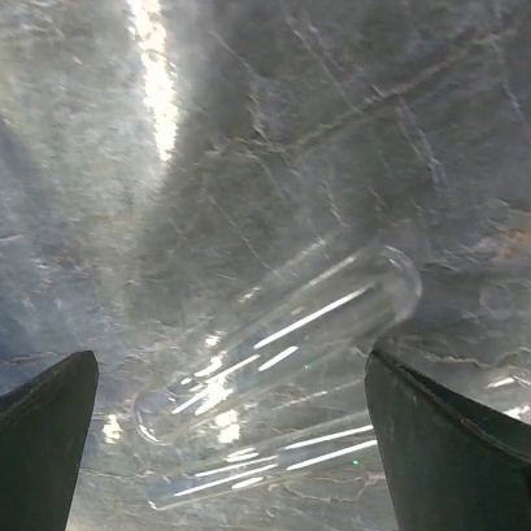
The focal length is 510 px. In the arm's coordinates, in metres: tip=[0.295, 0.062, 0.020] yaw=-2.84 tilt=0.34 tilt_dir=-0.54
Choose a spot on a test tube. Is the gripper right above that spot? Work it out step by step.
Test tube: pixel (366, 292)
Going straight down, the gripper lands at: (238, 338)
Error right in the image ≈ 0.037 m
Error up in the image ≈ 0.023 m
Image right, in the arm's axes = (cos(yaw), sin(yaw)) = (cos(-2.84), sin(-2.84)) = (-0.955, -0.297)
Image up, in the arm's axes = (-sin(yaw), cos(yaw)) = (0.297, -0.955)
Move = error right × image right + error up × image up = 0.037 × (-0.955, -0.297) + 0.023 × (0.297, -0.955) = (-0.029, -0.033) m
New position = tip + move = (0.295, 0.062) + (-0.029, -0.033) = (0.266, 0.029) m
Length of the move = √((-0.029)² + (-0.033)²) = 0.044 m
Lined up (within 0.02 m)? 0.044 ≥ 0.02, so no
